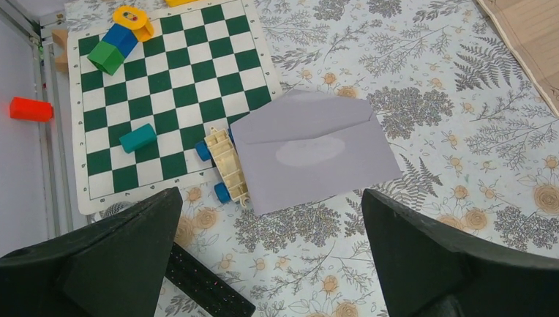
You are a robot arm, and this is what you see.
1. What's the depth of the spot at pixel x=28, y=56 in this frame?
563 mm
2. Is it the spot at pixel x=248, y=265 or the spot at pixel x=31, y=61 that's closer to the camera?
the spot at pixel x=248, y=265
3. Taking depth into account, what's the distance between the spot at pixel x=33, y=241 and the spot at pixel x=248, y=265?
320 mm
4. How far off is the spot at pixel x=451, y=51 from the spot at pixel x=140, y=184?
527 mm
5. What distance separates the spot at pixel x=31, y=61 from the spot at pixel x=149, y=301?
649 mm
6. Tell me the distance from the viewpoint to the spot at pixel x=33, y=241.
446 mm
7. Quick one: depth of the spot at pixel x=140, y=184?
453 mm
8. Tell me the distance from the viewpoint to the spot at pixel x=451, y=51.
509 mm
